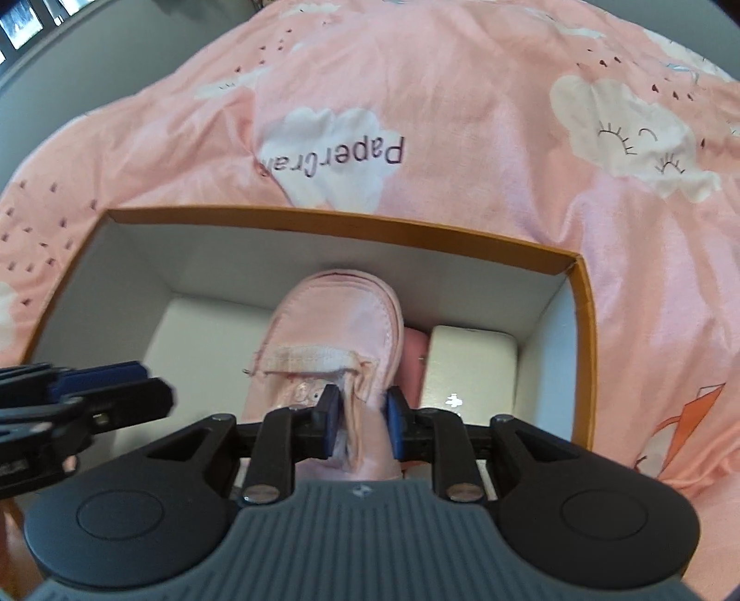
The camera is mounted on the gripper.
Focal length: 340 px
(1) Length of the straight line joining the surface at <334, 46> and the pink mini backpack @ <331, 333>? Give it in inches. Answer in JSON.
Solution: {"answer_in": 13.4}
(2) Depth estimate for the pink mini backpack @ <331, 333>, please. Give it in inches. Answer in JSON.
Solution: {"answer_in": 5.6}
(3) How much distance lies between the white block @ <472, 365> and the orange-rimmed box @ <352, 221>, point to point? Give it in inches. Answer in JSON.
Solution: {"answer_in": 4.3}
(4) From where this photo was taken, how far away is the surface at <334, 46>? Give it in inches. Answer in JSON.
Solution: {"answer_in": 11.8}
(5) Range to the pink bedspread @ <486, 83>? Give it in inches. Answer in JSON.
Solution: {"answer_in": 9.2}
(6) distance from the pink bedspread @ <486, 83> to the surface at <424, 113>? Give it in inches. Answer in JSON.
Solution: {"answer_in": 2.5}
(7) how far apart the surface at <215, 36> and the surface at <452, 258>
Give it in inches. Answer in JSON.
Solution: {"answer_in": 72.6}
